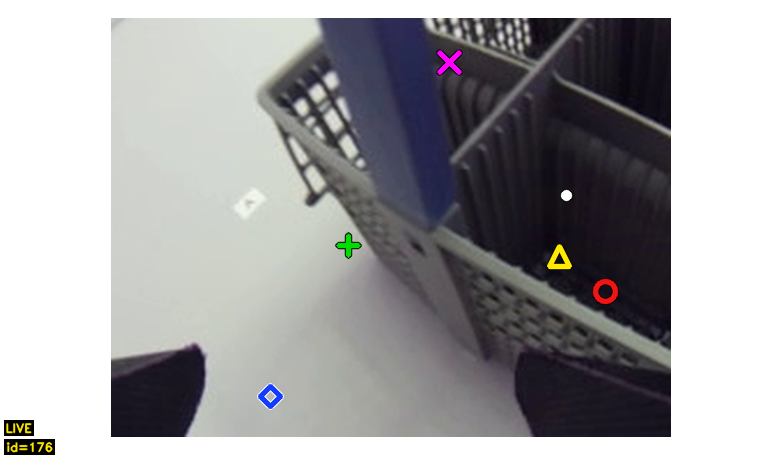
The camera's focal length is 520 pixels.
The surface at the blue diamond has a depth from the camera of two hundred thirty-five millimetres.
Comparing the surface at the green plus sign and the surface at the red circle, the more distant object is the surface at the green plus sign.
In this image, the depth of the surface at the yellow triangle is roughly two hundred seventeen millimetres.
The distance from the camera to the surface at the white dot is one hundred eighty-two millimetres.
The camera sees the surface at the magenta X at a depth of one hundred ninety millimetres.
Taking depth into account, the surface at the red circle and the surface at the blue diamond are one hundred sixty millimetres apart.
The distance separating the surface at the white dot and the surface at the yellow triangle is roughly forty-three millimetres.
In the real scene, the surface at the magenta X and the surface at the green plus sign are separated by one hundred fourteen millimetres, point to point.
